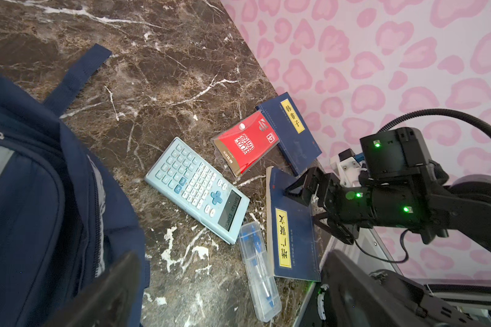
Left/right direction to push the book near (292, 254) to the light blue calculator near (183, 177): left.
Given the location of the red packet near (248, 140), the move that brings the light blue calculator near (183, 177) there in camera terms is 0.105 m right, 0.053 m up and 0.125 m forward.
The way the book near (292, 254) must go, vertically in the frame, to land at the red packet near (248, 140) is up.
